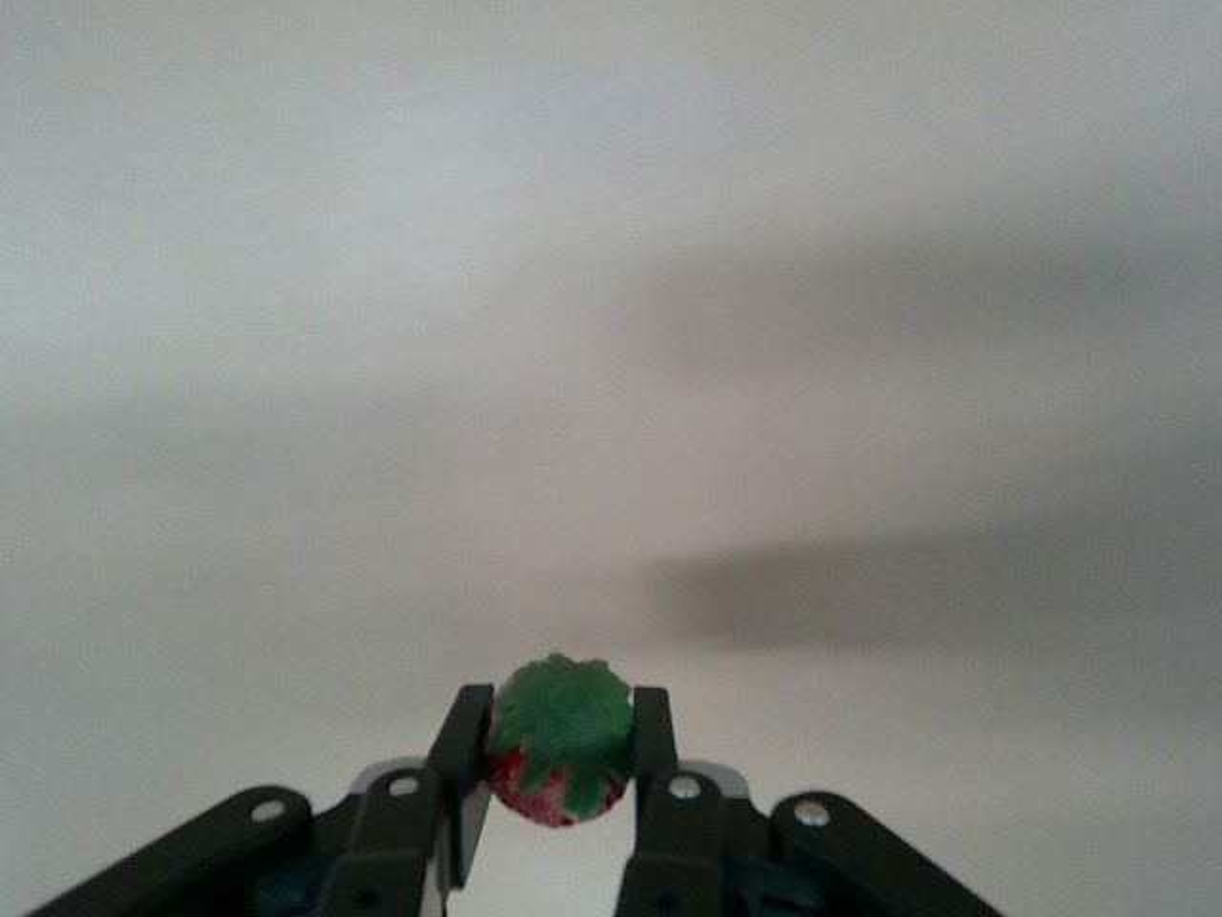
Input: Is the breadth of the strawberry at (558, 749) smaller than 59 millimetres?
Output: Yep.
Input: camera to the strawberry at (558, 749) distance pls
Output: The strawberry at (558, 749) appears at a camera distance of 130 millimetres.
